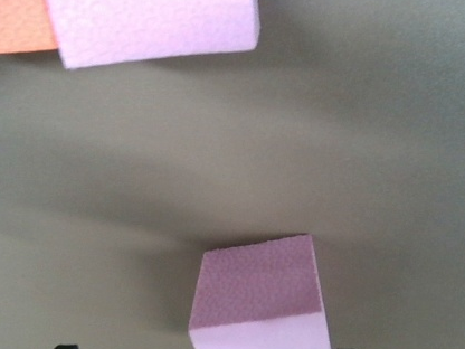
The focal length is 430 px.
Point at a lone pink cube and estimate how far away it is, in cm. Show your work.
Pixel: (263, 340)
Endpoints: (192, 344), (325, 320)
Span in the image = √((325 − 192)² + (344 − 320)²) = 135 px
Real span ≈ 5.9 cm
Distance from the camera = focal length × real span ÷ span in the image = 430 × 5.9 ÷ 135 = 18.8 cm
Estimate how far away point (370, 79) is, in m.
0.19
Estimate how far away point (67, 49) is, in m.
0.13
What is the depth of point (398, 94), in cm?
19.4
